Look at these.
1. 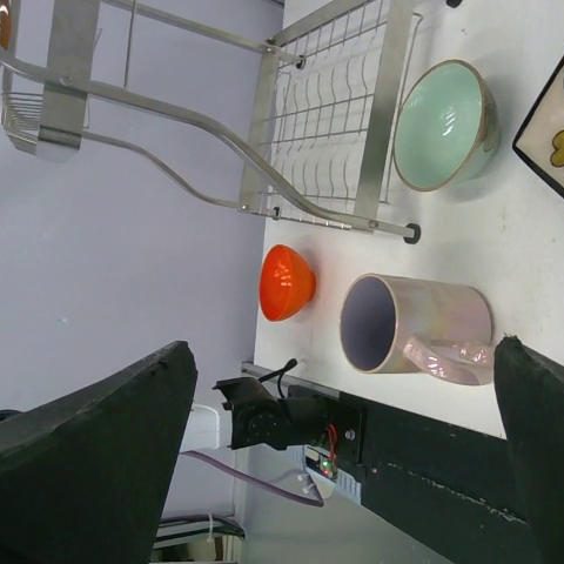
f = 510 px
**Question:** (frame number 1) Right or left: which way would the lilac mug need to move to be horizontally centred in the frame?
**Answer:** left

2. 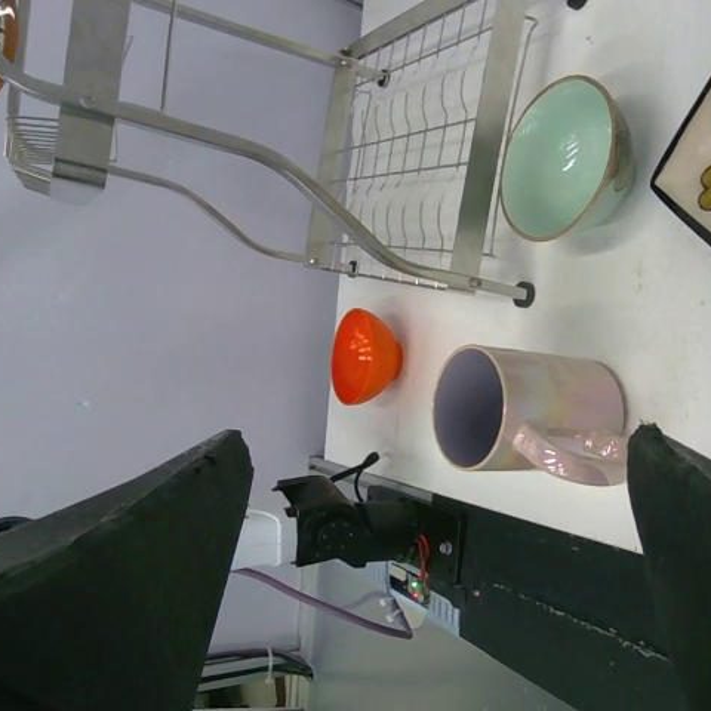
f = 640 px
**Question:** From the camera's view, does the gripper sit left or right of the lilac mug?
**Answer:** left

